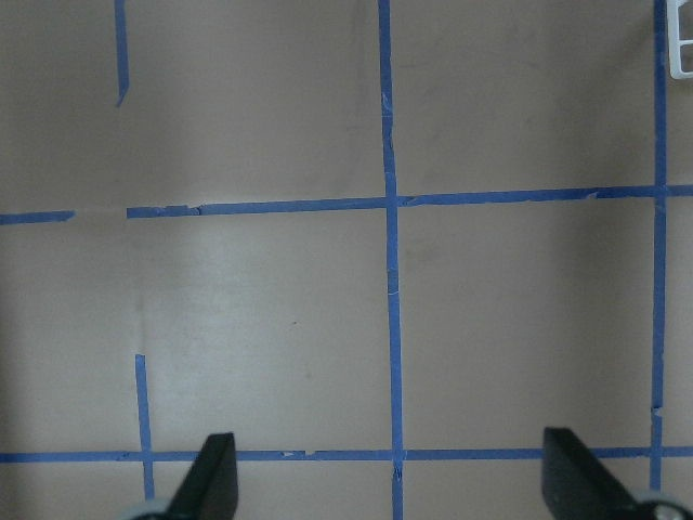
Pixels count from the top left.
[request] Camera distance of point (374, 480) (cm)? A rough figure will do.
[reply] Roughly 48 centimeters.
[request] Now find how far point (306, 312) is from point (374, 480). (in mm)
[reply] 175 millimeters or so.
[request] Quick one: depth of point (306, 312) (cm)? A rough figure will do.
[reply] Roughly 48 centimeters.
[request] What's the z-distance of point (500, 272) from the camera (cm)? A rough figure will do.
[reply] 46 centimeters, roughly.
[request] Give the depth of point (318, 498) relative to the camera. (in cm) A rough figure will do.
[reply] Somewhere near 49 centimeters.
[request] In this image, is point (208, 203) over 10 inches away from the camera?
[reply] Yes.
